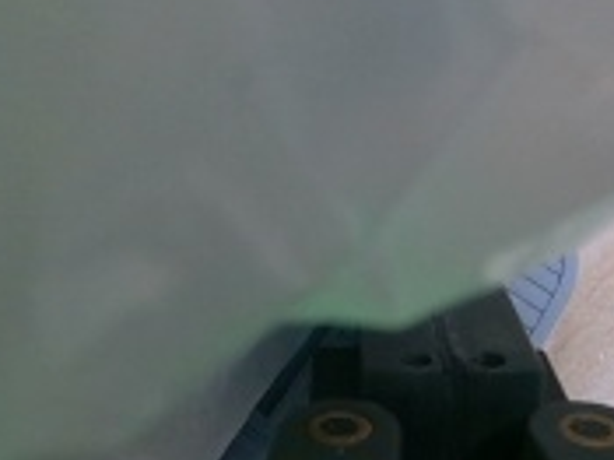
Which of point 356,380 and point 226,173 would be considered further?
point 226,173

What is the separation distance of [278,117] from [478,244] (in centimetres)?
3.6

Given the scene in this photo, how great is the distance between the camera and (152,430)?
0.100 m

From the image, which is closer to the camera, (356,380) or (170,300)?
(356,380)

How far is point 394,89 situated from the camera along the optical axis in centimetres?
12.0

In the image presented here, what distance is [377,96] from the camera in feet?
0.391

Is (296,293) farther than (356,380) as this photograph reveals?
Yes

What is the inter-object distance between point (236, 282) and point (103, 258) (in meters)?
0.020

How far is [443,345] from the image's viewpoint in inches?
3.20

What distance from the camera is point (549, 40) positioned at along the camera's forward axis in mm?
120

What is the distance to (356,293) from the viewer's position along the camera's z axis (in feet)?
0.341

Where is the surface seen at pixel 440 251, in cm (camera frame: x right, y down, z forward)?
(1.9, 0.3, 10.4)

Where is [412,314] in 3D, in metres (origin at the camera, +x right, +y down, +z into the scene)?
(0.013, 0.011, 0.094)

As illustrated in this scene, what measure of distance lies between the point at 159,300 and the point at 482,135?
5.3 centimetres

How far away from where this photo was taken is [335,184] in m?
0.112

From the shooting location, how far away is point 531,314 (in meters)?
0.104

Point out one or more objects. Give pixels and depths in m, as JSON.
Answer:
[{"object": "white liner", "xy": [50, 117], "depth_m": 0.118}]

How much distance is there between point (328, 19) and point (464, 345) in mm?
66
